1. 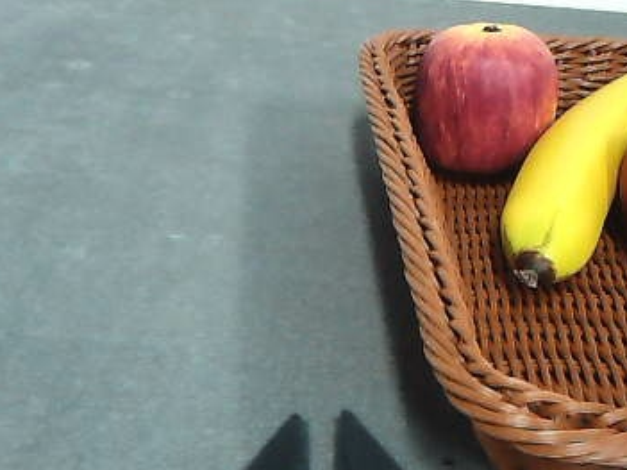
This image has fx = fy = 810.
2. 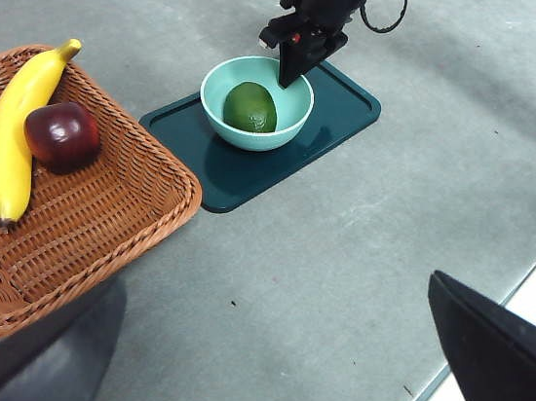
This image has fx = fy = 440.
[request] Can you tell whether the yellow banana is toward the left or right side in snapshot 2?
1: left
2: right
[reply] 1
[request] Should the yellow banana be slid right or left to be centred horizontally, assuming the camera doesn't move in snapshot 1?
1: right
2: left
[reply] 2
